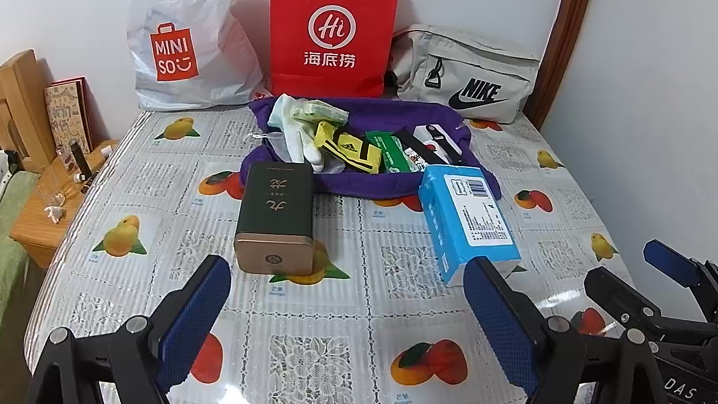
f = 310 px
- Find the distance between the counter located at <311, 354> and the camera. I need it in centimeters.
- ~26.5 centimeters
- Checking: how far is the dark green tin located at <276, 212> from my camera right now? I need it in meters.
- ~0.316 meters
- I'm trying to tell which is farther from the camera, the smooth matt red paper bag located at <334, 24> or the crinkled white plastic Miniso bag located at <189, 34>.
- the smooth matt red paper bag
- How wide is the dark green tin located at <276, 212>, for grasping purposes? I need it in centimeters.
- ~7.8 centimeters
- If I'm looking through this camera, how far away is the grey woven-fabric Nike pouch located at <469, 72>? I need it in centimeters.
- ~57.8 centimeters
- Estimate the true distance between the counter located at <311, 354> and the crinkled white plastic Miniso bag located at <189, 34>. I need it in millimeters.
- ~476 millimeters
